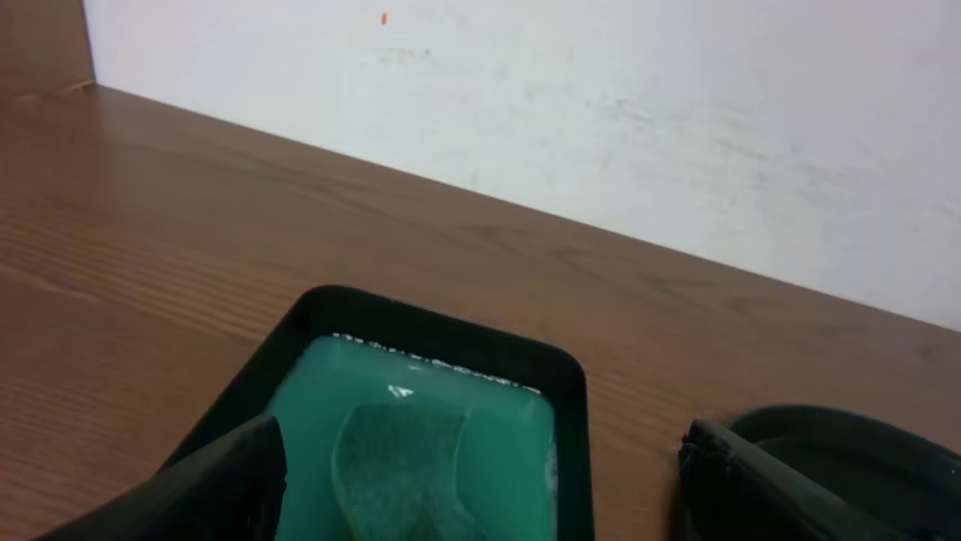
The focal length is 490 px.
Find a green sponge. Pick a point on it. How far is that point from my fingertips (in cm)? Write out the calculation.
Where the fingertips would meet: pixel (478, 442), depth ≈ 9.5 cm
Green sponge: pixel (398, 441), depth ≈ 26.2 cm
Forward = object depth - fingertip depth = 26.2 - 9.5 = 16.7 cm
Right of the fingertips ≈ -4.5 cm
Down from the fingertips ≈ 5.8 cm
Total distance = √(forward² + right² + down²) = √(16.7² + (-4.5)² + 5.8²) = 18.2 cm
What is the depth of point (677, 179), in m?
0.58
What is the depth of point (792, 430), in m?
0.34
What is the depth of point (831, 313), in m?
0.58
